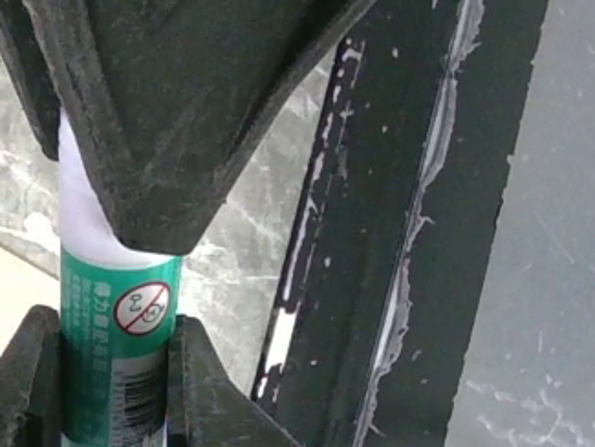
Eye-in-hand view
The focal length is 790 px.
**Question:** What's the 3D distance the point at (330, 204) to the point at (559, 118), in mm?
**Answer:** approx. 153 millimetres

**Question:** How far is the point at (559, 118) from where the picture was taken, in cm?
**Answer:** approx. 48.9 centimetres

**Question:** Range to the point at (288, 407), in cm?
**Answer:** approx. 42.6 centimetres

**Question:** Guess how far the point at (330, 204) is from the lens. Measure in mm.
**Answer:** approx. 430 millimetres

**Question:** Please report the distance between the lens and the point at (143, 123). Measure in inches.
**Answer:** approx. 3.6 inches

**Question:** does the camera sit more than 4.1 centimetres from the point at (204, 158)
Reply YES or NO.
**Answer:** YES

